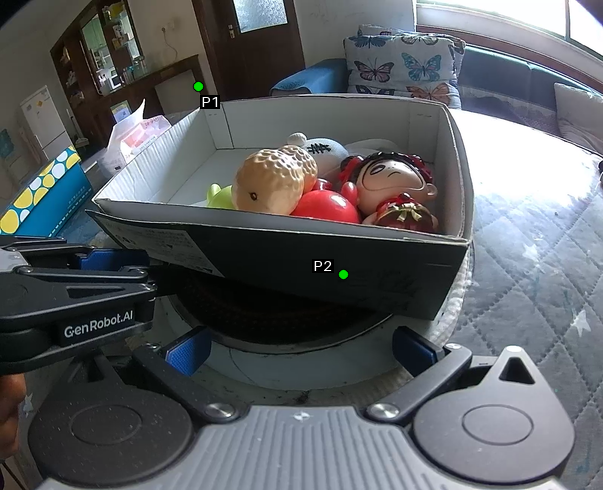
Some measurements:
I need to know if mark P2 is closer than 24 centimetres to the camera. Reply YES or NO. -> YES.
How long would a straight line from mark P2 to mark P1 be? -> Close to 262 centimetres.
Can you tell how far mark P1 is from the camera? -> That's 199 centimetres.
